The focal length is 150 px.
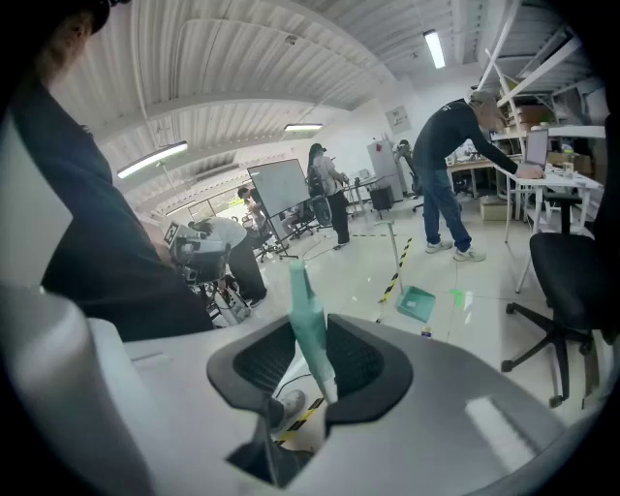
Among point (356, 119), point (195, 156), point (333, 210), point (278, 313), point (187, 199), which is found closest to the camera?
point (278, 313)

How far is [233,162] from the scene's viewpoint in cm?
434.2

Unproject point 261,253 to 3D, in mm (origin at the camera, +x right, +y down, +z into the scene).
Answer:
(-1206, 205, 3317)

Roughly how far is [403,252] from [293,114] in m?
4.003

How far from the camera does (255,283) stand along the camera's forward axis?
1.739 meters

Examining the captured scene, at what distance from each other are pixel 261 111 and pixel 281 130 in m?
1.388

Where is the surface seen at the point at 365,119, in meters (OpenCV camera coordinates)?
(1.425, -3.362, 3.107)

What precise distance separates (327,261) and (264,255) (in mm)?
1982

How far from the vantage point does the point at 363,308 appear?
3.625 ft

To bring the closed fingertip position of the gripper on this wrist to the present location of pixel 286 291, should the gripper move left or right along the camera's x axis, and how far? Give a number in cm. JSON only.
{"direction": "left", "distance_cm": 32.6}

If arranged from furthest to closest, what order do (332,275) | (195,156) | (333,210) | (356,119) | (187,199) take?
(187,199), (356,119), (195,156), (333,210), (332,275)

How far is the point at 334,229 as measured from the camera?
2289mm

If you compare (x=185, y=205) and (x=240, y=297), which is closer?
(x=240, y=297)

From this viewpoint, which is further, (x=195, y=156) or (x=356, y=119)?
(x=356, y=119)

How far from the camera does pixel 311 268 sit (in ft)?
6.769

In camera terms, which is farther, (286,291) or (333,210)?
(333,210)

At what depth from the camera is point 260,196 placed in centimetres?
230.8

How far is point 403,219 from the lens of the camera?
7.561 ft

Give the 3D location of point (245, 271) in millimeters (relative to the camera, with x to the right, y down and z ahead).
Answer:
(-790, 321, 1624)

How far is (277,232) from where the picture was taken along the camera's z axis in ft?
10.019

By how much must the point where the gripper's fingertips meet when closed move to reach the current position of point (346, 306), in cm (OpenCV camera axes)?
(30.0, 48.8, 109.6)

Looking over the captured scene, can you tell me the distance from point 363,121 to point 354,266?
4.001 metres

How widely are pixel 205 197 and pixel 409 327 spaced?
5811 millimetres

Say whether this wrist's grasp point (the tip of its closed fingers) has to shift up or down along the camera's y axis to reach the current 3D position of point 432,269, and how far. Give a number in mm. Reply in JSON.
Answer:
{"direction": "down", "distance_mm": 178}

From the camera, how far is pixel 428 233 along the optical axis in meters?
1.298

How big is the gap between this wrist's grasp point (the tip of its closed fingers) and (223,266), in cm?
28.2

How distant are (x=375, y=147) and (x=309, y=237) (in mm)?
2717
